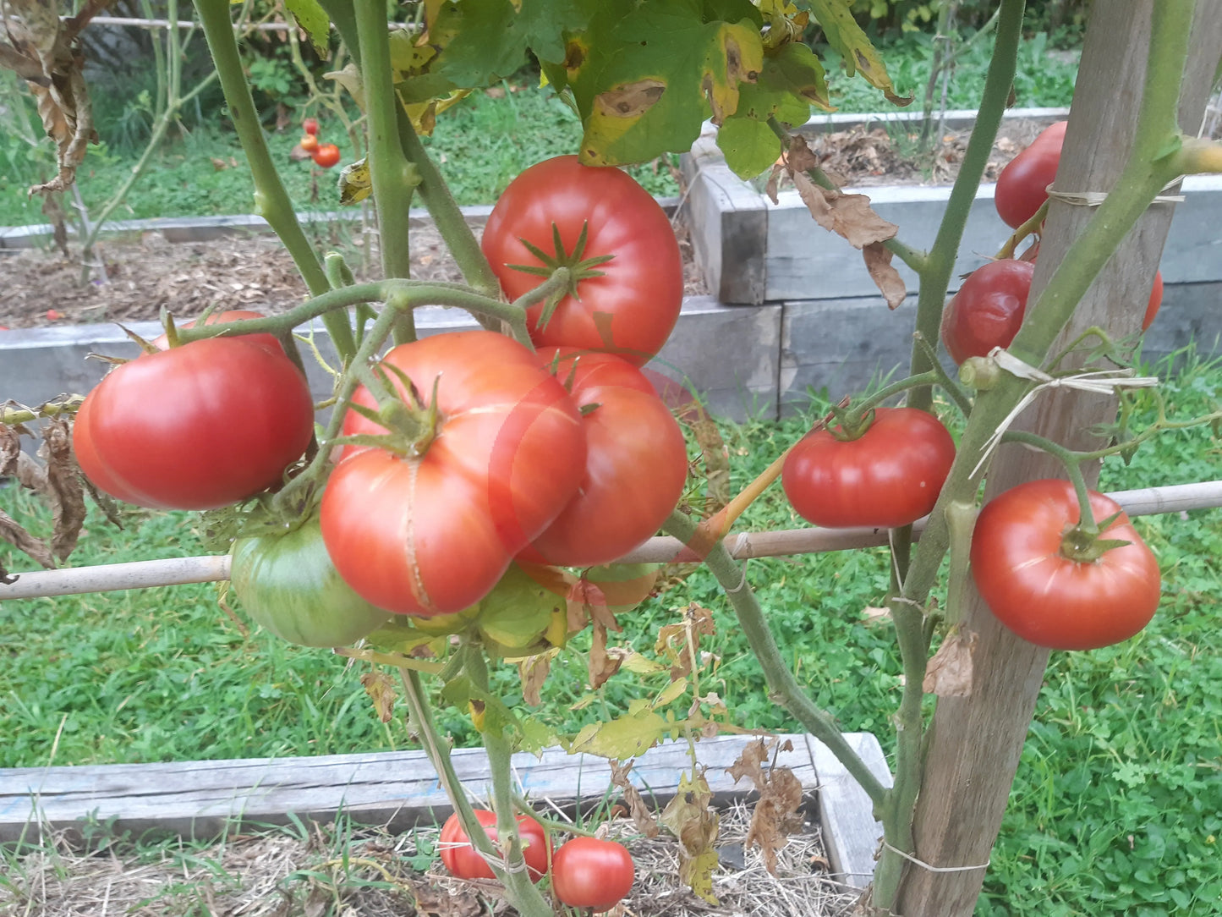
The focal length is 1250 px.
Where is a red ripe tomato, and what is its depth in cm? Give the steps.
Pixel: (453, 475)
Endpoints: (368, 601), (534, 356)
Size in the image = sqrt((534 - 368)^2 + (601 - 356)^2) = 296 px
True size: about 9.8 cm
Distance = focal length * true size / size in the image = 1250 * 9.8 / 296 = 41.4 cm
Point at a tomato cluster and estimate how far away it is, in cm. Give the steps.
Pixel: (1011, 277)
Endpoints: (974, 356), (1065, 121)
Size in the image = sqrt((1065 - 974)^2 + (356 - 121)^2) = 252 px
True size: about 12.9 cm
Distance = focal length * true size / size in the image = 1250 * 12.9 / 252 = 64.0 cm
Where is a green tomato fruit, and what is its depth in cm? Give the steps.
Pixel: (299, 590)
Endpoints: (233, 543), (365, 634)
Size in the image = sqrt((365 - 233)^2 + (634 - 543)^2) = 160 px
True size: about 6.1 cm
Distance = focal length * true size / size in the image = 1250 * 6.1 / 160 = 47.7 cm
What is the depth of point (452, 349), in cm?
42.8
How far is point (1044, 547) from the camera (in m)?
0.59
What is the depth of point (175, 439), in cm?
43.6
